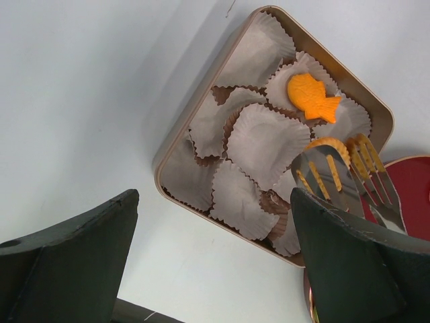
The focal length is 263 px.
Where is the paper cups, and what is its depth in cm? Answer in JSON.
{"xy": [265, 138], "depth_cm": 28.4}
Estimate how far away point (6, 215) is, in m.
0.230
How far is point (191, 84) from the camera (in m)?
0.259
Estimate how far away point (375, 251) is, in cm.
7.0
